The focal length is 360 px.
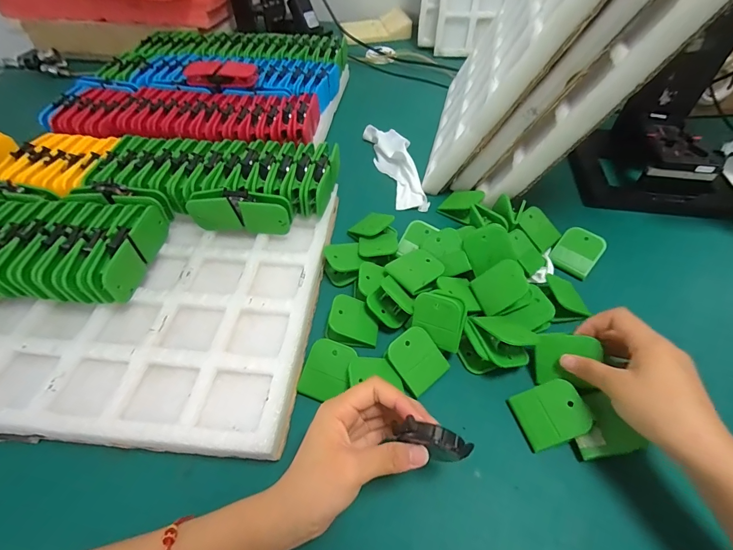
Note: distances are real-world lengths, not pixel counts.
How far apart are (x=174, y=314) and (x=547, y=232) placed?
447mm

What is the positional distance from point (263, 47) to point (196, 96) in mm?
219

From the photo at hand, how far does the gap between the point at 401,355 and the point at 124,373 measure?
25.5cm

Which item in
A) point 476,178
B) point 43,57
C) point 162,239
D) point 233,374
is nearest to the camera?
point 233,374

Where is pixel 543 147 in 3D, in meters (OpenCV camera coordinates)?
(0.199, -0.143, 0.405)

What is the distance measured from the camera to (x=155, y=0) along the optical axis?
0.710 m

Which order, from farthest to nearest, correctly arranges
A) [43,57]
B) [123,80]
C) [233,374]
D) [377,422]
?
[43,57] > [123,80] > [233,374] > [377,422]

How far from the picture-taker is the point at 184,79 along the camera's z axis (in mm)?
608

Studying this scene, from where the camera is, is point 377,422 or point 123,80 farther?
point 123,80

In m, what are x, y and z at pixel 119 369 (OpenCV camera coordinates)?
(-0.227, 0.087, 0.331)

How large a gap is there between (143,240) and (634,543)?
0.522 m

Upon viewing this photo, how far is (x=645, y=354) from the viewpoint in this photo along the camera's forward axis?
0.886 ft

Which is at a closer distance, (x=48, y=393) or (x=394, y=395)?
(x=394, y=395)

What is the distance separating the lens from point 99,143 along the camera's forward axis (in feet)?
1.584

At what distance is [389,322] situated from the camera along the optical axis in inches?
14.81

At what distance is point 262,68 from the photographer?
2.057 ft

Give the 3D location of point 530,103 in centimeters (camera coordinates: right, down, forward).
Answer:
(18.7, -19.5, 41.0)

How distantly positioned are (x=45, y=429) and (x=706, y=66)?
0.854 meters

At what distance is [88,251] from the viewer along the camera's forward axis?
36.0 centimetres

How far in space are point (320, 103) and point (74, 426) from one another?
1.752 ft

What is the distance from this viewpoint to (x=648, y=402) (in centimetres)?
25.0

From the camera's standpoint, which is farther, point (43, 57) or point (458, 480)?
point (43, 57)

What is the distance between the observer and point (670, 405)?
0.240 metres
